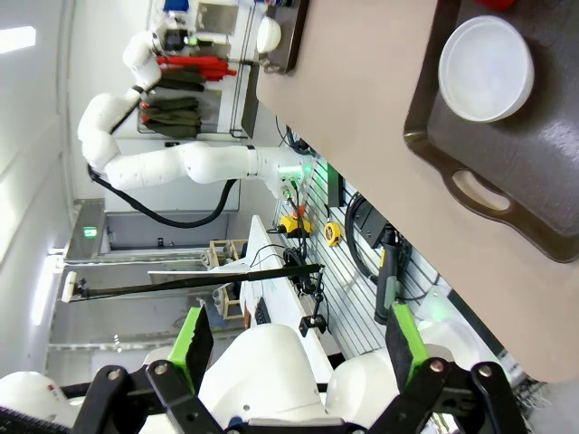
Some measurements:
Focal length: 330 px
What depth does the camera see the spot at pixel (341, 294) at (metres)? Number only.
0.91
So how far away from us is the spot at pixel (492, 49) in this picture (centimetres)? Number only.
28
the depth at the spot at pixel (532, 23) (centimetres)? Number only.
23
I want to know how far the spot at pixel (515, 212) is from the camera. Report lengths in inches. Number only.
11
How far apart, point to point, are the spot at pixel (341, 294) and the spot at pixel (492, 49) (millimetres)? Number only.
747
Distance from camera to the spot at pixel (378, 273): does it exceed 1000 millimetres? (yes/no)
No
